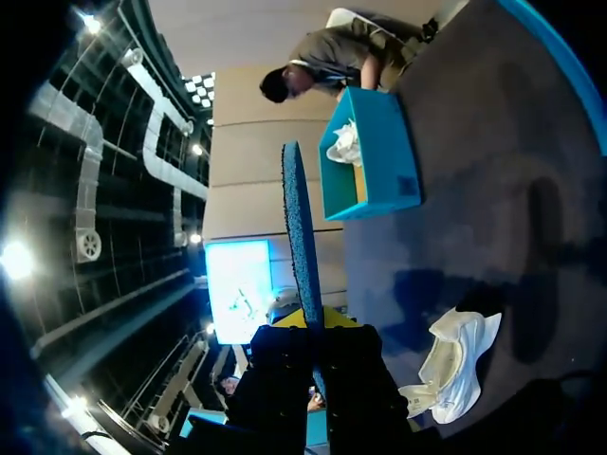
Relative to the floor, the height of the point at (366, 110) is 11 cm.
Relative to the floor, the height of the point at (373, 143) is 11 cm.
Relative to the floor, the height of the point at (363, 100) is 11 cm.
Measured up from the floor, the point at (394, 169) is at 7 cm.
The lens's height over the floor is 31 cm.
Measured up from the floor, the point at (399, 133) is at 3 cm.
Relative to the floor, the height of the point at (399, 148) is 4 cm.
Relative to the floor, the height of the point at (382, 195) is 11 cm.
